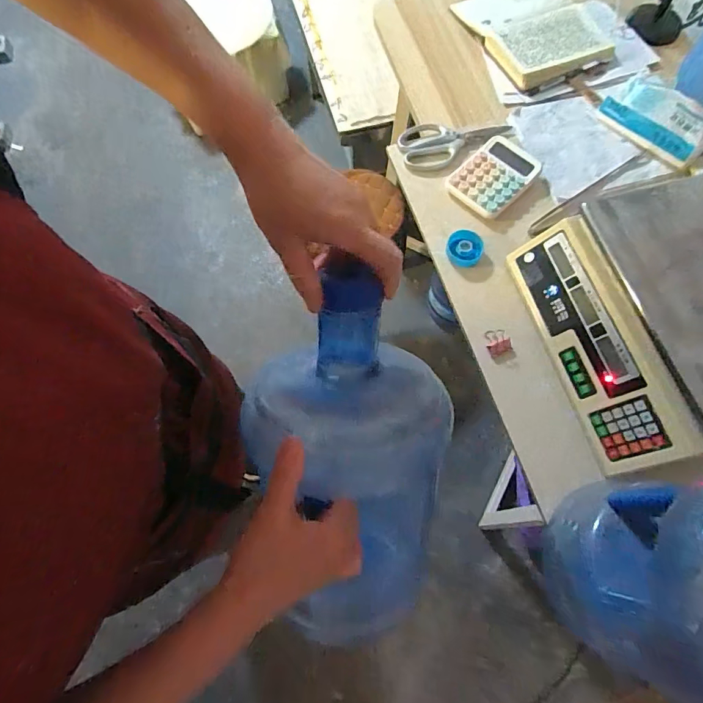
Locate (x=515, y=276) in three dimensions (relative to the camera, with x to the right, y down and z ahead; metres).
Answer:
(0.251, -0.114, 0.637)

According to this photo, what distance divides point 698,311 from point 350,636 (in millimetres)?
1216

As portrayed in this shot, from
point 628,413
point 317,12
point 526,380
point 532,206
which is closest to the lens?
point 628,413

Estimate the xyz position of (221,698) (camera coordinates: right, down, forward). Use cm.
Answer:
(-34.7, 92.9, 114.3)

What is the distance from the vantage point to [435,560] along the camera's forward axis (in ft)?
4.05

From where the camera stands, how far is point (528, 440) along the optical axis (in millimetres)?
575

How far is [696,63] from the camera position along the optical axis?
720 mm

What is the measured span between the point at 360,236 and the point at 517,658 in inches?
50.55

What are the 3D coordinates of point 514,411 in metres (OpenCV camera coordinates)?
(0.231, 0.084, 0.590)

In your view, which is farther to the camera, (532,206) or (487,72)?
(487,72)

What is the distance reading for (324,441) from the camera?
331mm

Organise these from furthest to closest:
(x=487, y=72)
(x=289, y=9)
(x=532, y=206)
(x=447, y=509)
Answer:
1. (x=289, y=9)
2. (x=447, y=509)
3. (x=487, y=72)
4. (x=532, y=206)

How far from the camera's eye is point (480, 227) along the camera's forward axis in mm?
683

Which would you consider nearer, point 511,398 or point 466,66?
point 511,398

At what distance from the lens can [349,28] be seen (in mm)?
1370

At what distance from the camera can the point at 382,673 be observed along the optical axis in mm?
1152

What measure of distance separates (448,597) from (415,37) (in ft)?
4.63

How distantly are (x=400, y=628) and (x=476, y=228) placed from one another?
113.1 cm

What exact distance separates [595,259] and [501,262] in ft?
0.45

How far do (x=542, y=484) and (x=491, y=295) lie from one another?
0.28 meters

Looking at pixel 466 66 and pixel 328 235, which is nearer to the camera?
pixel 328 235

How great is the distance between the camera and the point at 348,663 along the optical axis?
3.863 ft

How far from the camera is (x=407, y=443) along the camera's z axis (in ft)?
1.09
